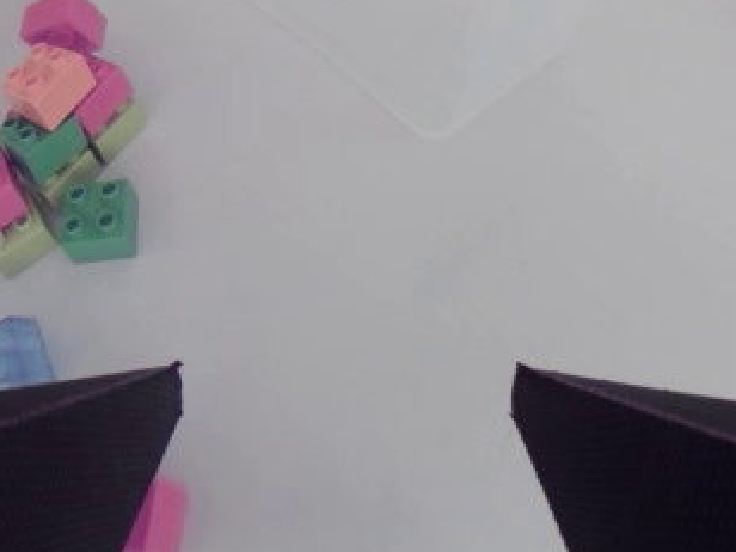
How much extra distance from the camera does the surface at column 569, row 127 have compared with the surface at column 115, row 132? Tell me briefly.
The surface at column 569, row 127 is 4.5 cm farther back.
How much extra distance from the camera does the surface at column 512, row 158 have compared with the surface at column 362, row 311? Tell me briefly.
The surface at column 512, row 158 is 4.2 cm farther back.
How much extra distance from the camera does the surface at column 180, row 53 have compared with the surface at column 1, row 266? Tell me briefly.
The surface at column 180, row 53 is 7.6 cm farther back.
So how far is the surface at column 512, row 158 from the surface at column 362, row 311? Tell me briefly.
11.6 cm
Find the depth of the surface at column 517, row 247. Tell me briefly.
The camera is 25.0 cm from the surface at column 517, row 247.
